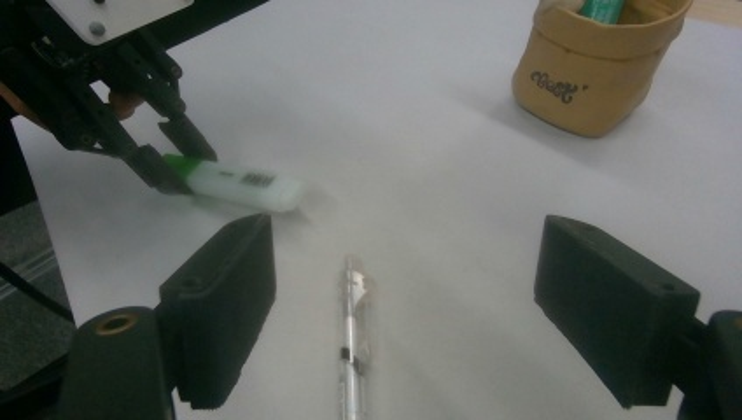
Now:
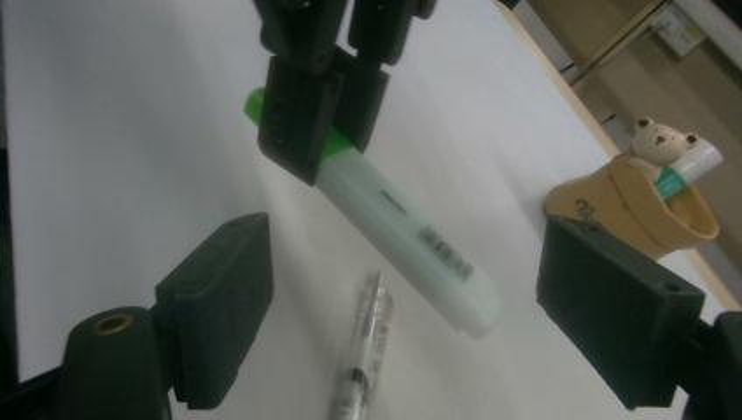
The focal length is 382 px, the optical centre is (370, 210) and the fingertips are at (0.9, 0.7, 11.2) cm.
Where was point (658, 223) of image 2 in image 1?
[607, 43]
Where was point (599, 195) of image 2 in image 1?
[542, 57]
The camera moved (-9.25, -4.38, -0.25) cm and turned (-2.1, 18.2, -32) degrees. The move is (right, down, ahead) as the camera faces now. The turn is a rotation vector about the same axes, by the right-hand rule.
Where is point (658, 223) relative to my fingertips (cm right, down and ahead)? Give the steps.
Match in image 1: (607, 43)
Lens distortion: small
Without the rotation = (607, 43) rotated by (2.1, -18.2, 32) degrees = (515, 154)
Parallax in x = 515 - 658 = -143 px
Pixels from centre = 515 - 370 = 145 px
Depth = (focal length · move right - pixels from centre · move ahead) / parallax = (382 · (-9.25) - 145 · (-0.25)) / (-143) = (-3533.5 - (-36.25)) / (-143) = -3497.25 / (-143) = 24.5 cm
Right of the camera ≈ 18.7 cm
Down from the camera ≈ 0.8 cm
From the fingertips = (right, down, depth) - fingertips = (18.7, 0.8, 24.5) - (0.9, 0.7, 11.2) = (17.8, 0.1, 13.3) cm
Would the fingertips close on that exact spot? no
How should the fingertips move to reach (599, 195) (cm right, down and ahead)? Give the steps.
Match in image 1: (542, 57)
Lens distortion: small
Without the rotation = (542, 57) rotated by (2.1, -18.2, 32) degrees = (468, 132)
Parallax in x = 468 - 599 = -131 px
Pixels from centre = 468 - 370 = 98 px
Depth = (focal length · move right - pixels from centre · move ahead) / parallax = (382 · (-9.25) - 98 · (-0.25)) / (-131) = (-3533.5 - (-24.5)) / (-131) = -3509 / (-131) = 26.8 cm
Right of the camera = (x - centre x) · depth / focal length = (599 - 370) · 26.8 / 382 = 16.1 cm
Down from the camera = (y - centre y) · depth / focal length = (195 - 210) · 26.8 / 382 = -1.1 cm
From the fingertips = (right, down, depth) - fingertips = (16.1, -1.1, 26.8) - (0.9, 0.7, 11.2) = (15.2, -1.8, 15.6) cm
Would the fingertips close on that exact spot? no
